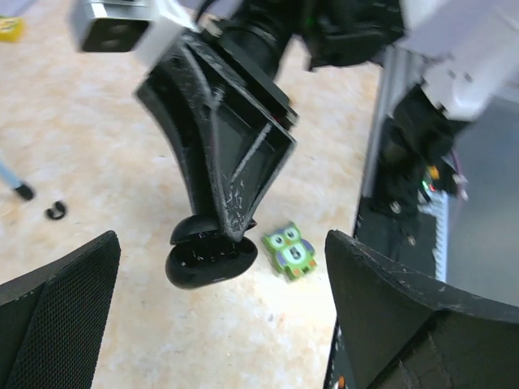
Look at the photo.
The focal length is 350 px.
(1) Tool tip moves 300 mm along its heading. Still short of the green owl block afterwards? Format: JSON
Solution: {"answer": false}
(2) Relative to where the hand is now, is the green owl block left or right? Format: JSON
Solution: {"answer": "right"}
